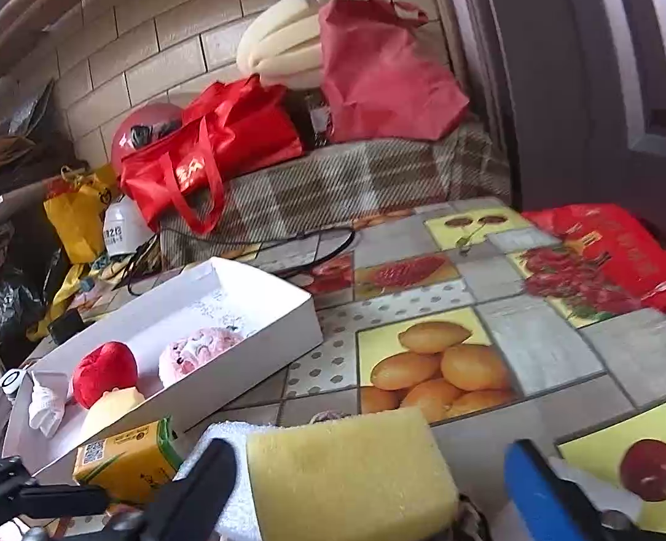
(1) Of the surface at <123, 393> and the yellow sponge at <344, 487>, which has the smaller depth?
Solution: The yellow sponge at <344, 487>.
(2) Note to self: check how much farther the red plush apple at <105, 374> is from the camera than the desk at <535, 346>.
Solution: 5.3 centimetres.
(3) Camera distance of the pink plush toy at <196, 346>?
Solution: 26.0 centimetres.
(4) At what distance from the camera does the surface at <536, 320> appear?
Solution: 24.4 centimetres.
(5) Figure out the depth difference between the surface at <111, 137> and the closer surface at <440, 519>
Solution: 93.0 centimetres.
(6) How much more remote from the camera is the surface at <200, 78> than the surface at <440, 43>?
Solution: 14.6 centimetres.
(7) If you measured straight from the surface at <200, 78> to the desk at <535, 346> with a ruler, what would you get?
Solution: 109.5 centimetres.
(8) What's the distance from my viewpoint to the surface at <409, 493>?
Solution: 9.0 centimetres.
